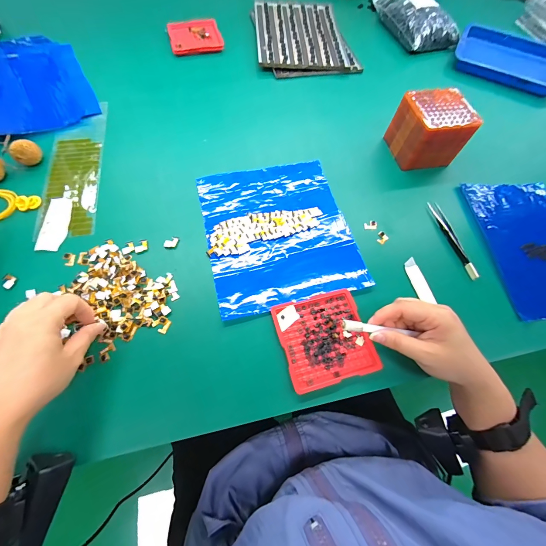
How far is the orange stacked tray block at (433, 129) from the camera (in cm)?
45.9
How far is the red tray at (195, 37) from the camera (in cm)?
58.9
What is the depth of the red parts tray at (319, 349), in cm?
33.2
